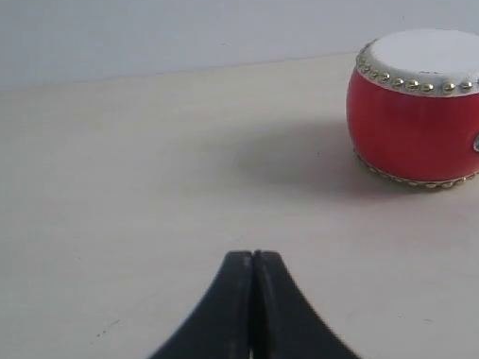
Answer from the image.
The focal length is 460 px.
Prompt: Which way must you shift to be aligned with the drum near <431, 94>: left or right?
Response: Right

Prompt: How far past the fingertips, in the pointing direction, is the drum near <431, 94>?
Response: 0.238 m

